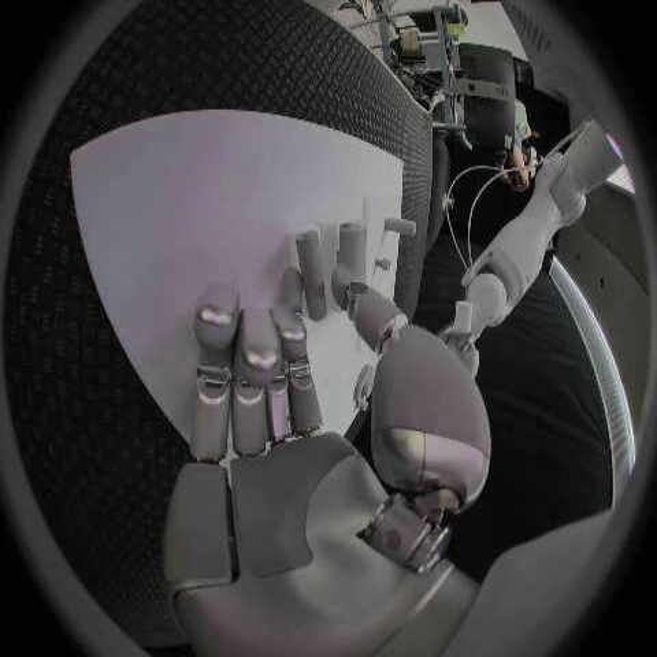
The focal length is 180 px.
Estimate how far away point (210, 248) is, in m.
0.082
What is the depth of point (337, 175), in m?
0.140
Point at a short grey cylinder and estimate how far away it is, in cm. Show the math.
Pixel: (352, 249)
Edges: (338, 252), (366, 252)
Apparent size = 366 − 338 = 28 px
Actual size ≈ 2.3 cm
Depth = focal length × actual size ÷ apparent size = 180 × 2.3 ÷ 28 = 14.8 cm
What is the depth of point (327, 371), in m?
0.214
